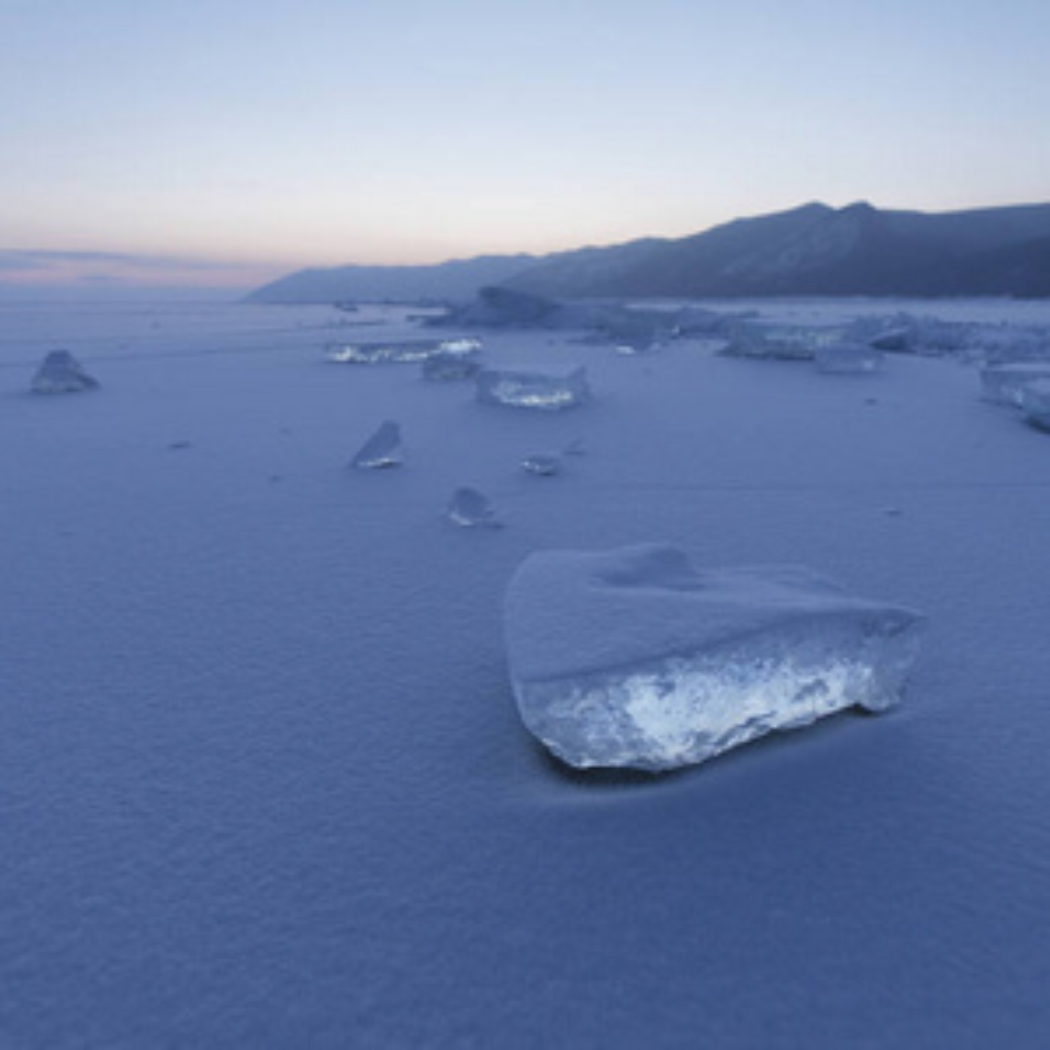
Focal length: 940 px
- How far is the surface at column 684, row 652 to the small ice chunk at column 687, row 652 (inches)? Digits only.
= 0.2
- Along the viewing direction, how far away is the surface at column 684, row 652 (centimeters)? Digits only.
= 127.8
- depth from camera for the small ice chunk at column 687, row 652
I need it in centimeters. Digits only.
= 127.9
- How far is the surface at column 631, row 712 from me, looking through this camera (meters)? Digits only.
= 1.276
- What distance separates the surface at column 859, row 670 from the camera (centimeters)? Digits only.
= 142.6
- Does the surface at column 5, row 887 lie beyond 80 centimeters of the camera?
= Yes
